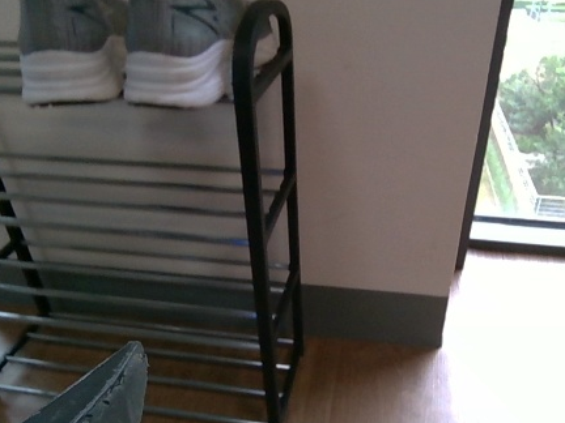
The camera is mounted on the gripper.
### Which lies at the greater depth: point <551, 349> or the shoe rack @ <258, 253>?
Point <551, 349>

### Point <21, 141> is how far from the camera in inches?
30.9 in

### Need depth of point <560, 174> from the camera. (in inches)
43.0 in

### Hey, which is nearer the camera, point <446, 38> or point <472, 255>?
Point <446, 38>

